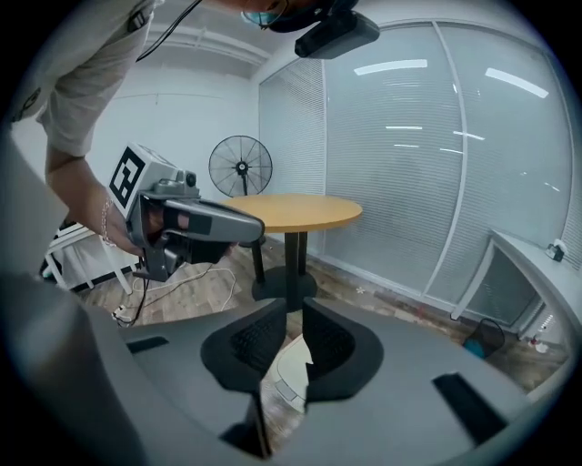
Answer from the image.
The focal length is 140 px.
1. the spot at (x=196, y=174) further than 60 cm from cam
Yes.
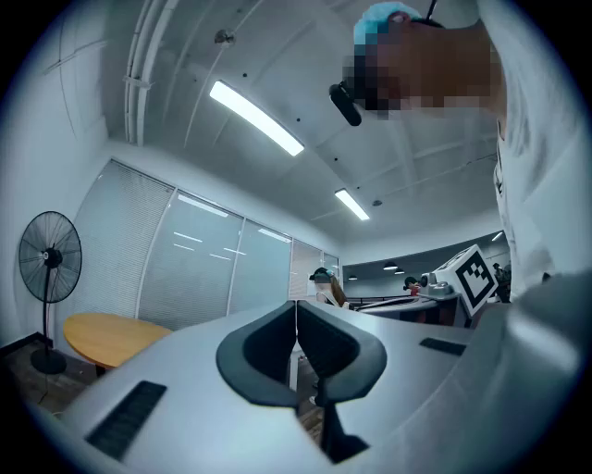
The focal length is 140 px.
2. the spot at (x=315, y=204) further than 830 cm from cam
No.
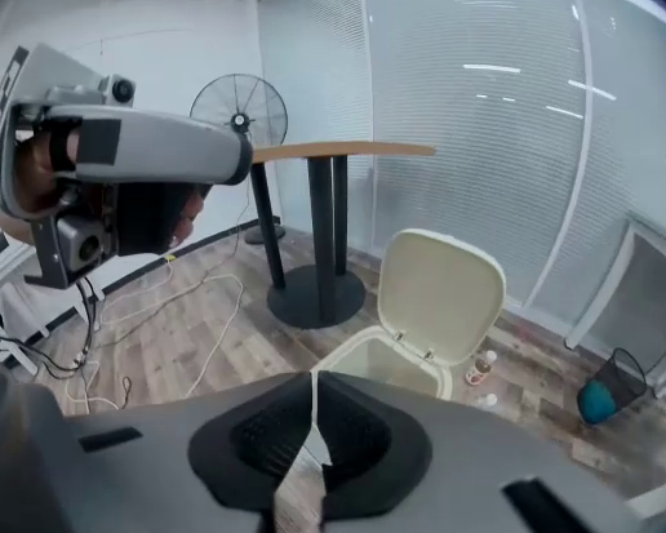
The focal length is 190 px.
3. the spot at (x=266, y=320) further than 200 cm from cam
No.
